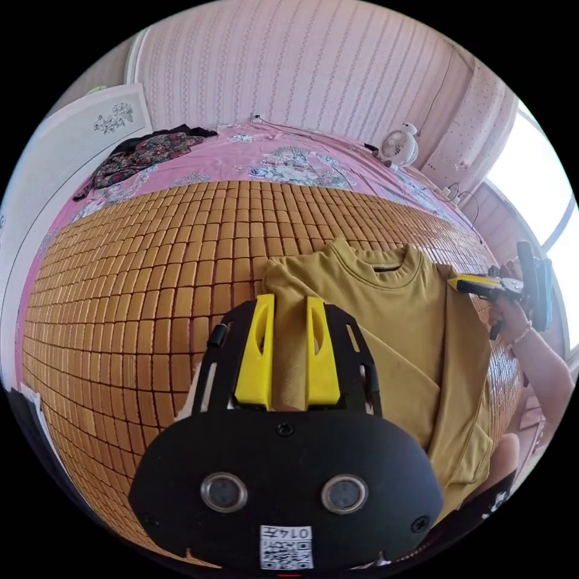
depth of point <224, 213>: 25.0 centimetres
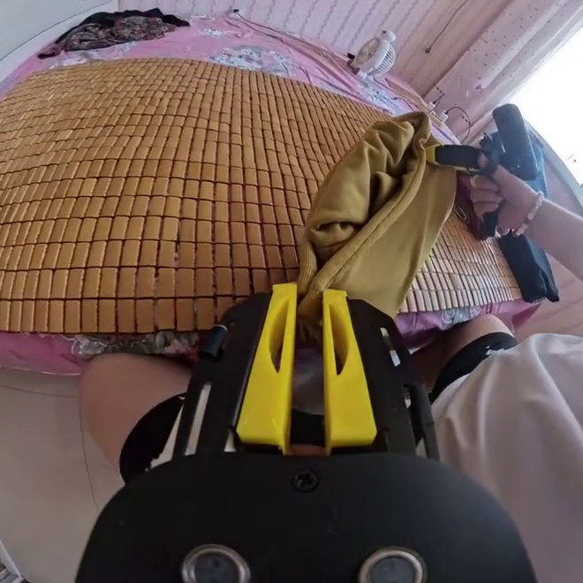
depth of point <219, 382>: 7.5 centimetres
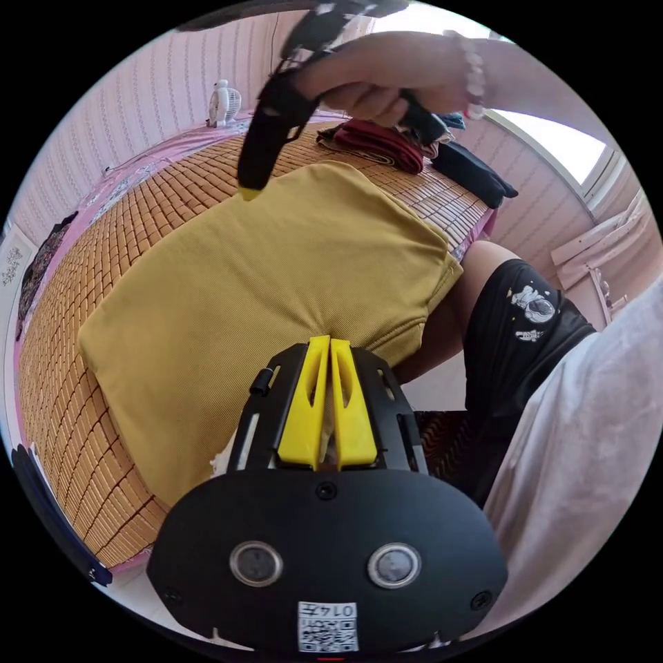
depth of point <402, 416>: 7.4 centimetres
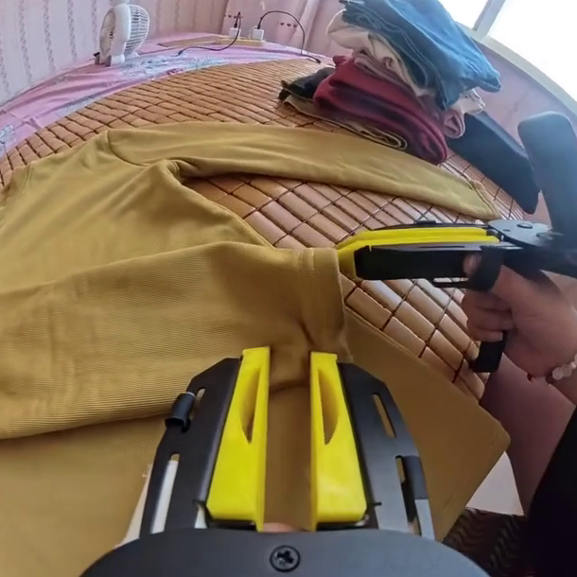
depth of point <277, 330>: 17.0 centimetres
